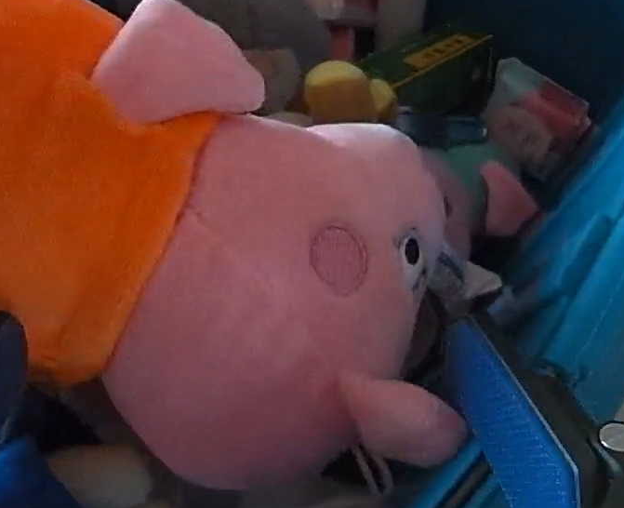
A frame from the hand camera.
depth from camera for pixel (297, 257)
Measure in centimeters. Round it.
12

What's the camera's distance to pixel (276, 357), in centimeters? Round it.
11

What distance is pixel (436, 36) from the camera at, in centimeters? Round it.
46

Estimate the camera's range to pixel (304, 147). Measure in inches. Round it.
5

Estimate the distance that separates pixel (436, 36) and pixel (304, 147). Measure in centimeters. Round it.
39

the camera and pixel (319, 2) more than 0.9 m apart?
Nope

